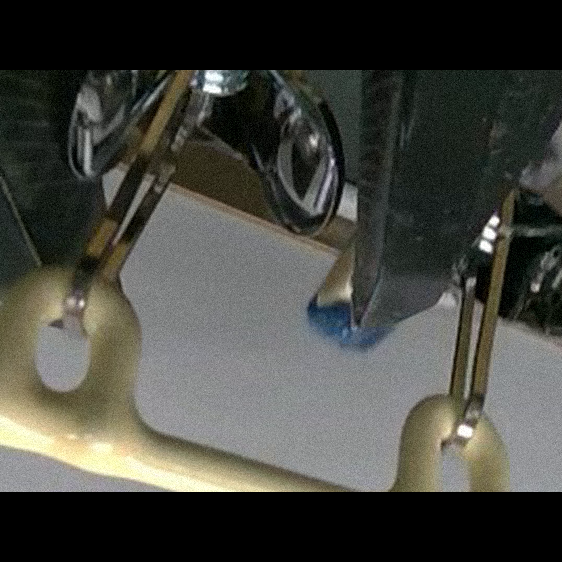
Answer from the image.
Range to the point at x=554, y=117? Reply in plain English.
Estimated at 6.9 centimetres.

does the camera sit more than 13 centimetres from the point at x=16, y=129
No.

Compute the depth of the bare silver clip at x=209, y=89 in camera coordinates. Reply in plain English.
About 9.2 centimetres from the camera.

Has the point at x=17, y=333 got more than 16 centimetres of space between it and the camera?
No.

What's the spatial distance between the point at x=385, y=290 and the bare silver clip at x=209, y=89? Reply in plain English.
Close to 2.9 centimetres.

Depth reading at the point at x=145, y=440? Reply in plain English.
Close to 8.0 centimetres.

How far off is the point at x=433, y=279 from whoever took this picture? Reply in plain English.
I'd say 8.2 centimetres.

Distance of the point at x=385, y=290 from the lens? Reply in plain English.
The depth is 8.3 centimetres.

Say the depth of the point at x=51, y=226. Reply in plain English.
Depth: 8.3 centimetres.

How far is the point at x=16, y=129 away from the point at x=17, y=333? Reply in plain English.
It's about 1.9 centimetres.

